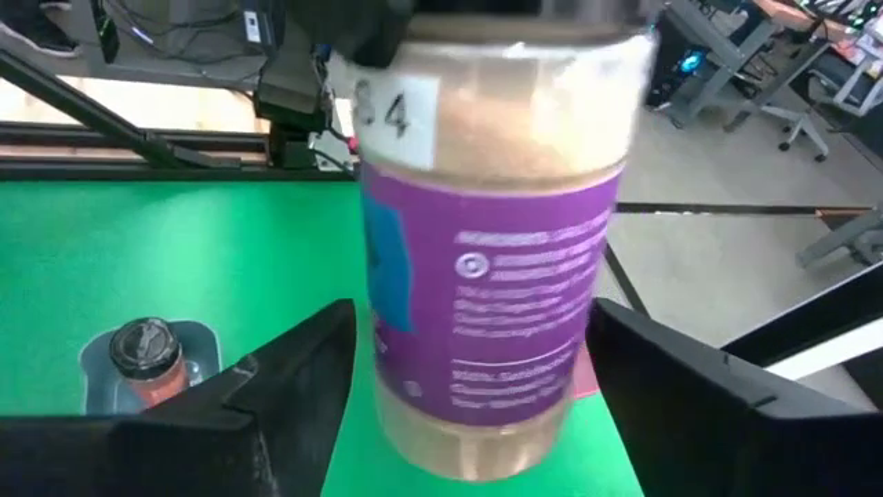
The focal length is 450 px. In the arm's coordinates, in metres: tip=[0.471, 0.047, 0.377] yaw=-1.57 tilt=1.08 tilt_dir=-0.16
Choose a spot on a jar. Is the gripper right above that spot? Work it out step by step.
Jar: pixel (490, 249)
Where the gripper would land: (482, 323)
Gap right in the picture ≈ -0.015 m
Gap up in the picture ≈ -0.012 m (measured in the arm's xy plane; from this camera angle, the point appears above the landing spot)
Picture right, in the arm's axes = (cos(yaw), sin(yaw)) = (cos(-1.57), sin(-1.57)) = (0.001, -1.000)
Picture up, in the arm's axes = (-sin(yaw), cos(yaw)) = (1.000, 0.001)
Move = gap right × picture right + gap up × picture up = -0.015 × (0.001, -1.000) + (-0.012) × (1.000, 0.001) = (-0.012, 0.015) m
New position = tip + move = (0.471, 0.047) + (-0.012, 0.015) = (0.459, 0.062) m
Length of the move = √((-0.012)² + 0.015²) = 0.019 m
Lined up (within 0.02 m)? 0.019 < 0.02, so yes
